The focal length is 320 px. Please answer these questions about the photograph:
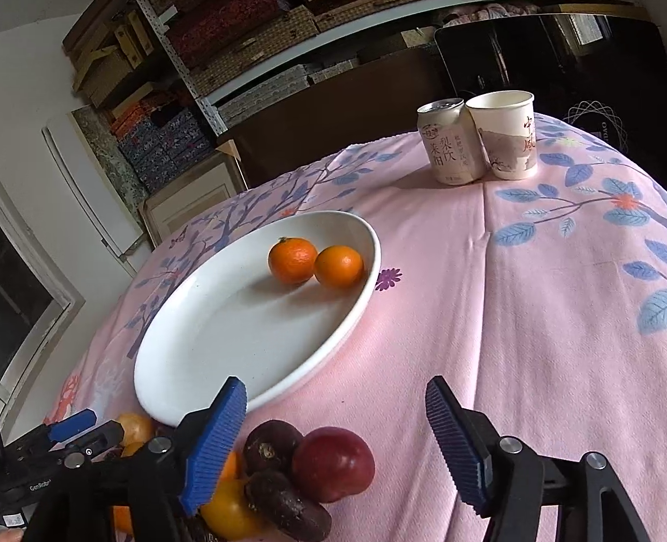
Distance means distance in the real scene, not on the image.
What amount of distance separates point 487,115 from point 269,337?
286 millimetres

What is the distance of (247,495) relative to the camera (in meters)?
0.12

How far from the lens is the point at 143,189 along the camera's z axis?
58.87 inches

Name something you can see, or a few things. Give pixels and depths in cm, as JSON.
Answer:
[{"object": "white plate", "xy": [211, 356], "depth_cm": 27.0}, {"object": "drink can", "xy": [449, 140], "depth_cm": 29.8}, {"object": "red plum", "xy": [333, 464], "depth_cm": 12.4}, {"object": "pink patterned tablecloth", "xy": [569, 335], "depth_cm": 14.2}, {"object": "paper cup", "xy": [506, 132], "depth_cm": 25.4}]

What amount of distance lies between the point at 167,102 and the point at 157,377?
1.67 metres

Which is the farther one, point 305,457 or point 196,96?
point 196,96

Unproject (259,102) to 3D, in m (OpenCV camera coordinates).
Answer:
(-0.297, -0.683, 1.137)

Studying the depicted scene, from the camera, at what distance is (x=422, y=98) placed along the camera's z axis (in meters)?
0.96

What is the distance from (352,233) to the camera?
290mm

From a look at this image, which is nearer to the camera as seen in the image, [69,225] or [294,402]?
[294,402]

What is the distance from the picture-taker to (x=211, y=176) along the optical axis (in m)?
1.25

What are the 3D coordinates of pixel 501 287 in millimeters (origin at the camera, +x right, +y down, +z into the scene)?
(113, 9, 196)

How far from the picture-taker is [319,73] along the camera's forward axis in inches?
41.12

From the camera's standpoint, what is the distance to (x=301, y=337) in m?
0.24

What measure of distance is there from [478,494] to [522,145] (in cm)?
30.8

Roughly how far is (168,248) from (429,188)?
57.5 cm

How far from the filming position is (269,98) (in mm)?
1122

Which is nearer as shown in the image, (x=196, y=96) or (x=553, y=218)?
(x=553, y=218)
